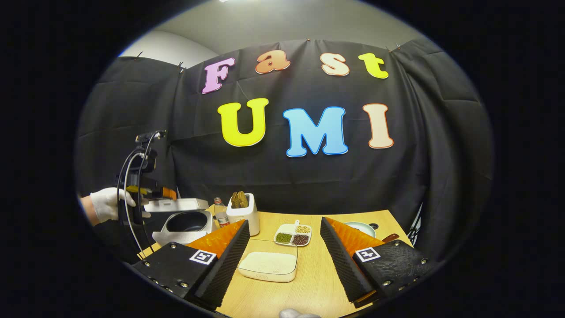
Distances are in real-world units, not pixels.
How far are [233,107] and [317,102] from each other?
0.49 m

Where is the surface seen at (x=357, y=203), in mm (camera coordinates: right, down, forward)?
(460, 292, 771)

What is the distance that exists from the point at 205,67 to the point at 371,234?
5.230 feet

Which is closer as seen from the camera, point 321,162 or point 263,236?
point 263,236

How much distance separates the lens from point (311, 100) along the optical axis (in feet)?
2.37

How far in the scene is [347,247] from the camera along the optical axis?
0.249 ft

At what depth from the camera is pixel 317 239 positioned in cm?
52.1

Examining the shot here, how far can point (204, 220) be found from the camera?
50.4 cm

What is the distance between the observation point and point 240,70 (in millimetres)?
738

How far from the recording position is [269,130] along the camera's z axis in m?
0.79

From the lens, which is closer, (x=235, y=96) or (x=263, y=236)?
(x=263, y=236)

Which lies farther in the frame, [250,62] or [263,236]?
[250,62]

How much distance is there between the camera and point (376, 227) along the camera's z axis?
0.51m

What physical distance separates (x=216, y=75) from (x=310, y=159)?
3.059 ft

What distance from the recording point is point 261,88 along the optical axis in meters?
0.74

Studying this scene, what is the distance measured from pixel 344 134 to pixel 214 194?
0.96m

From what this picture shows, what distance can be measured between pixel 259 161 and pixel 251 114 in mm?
320

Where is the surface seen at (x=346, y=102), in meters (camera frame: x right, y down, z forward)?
(0.356, -0.382, 0.695)

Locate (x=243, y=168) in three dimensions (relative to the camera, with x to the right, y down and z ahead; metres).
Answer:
(-0.243, 0.048, 0.848)

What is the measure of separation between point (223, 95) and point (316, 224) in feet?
3.35

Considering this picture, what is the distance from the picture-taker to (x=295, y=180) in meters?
0.82
